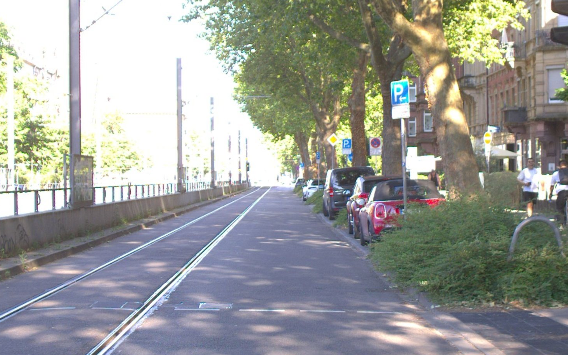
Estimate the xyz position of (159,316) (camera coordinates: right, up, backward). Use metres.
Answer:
(-1.26, -1.40, -13.41)

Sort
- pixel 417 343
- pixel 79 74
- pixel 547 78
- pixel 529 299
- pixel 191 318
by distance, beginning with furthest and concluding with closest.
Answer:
pixel 547 78 > pixel 79 74 > pixel 529 299 > pixel 191 318 > pixel 417 343

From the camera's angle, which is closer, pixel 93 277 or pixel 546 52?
pixel 93 277

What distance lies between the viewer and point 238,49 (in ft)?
237

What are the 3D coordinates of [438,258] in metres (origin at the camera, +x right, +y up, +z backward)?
(1.96, -1.02, -16.89)

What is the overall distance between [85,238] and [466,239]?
14.4 m

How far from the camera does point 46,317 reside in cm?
1306

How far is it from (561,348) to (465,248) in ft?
15.5

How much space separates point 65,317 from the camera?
43.0ft

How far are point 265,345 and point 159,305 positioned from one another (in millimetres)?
3574

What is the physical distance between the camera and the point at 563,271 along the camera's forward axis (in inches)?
587

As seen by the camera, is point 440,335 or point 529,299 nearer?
point 440,335

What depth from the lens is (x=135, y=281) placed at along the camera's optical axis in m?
18.2

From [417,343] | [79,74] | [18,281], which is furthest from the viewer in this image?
[79,74]

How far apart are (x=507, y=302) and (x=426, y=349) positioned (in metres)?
3.75

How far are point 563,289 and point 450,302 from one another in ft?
4.20

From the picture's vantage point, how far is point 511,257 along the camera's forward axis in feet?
50.2

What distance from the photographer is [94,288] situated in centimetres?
1677

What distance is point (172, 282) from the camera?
1841 centimetres

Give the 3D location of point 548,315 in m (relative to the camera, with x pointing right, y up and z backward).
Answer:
(2.69, -1.40, -13.56)

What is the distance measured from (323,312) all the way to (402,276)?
3.13 meters

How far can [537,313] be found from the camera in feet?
46.0

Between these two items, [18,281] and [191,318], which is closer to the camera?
[191,318]
